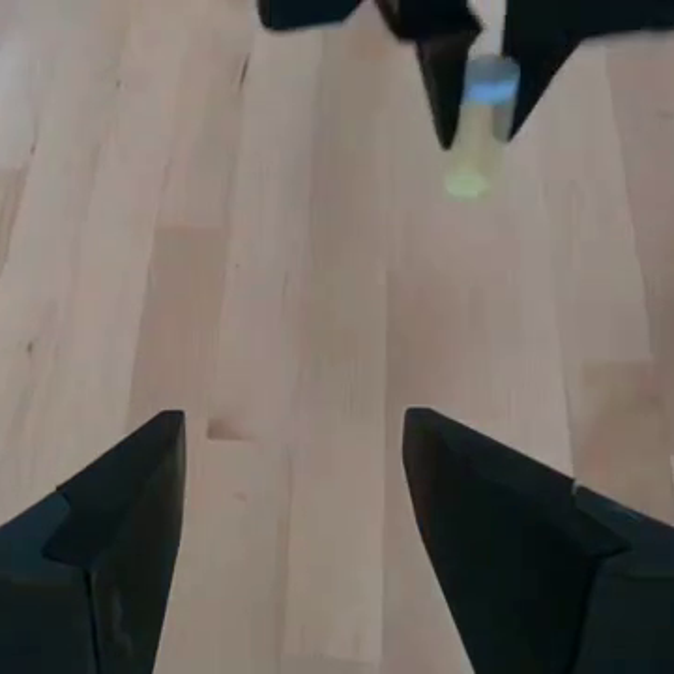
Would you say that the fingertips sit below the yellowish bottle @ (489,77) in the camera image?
yes
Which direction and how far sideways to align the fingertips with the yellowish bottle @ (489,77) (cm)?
8.5 cm right
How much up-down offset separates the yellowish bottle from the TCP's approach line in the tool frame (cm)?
6.6 cm up
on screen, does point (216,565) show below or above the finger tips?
below
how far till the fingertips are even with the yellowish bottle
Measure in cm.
approximately 16.8 cm
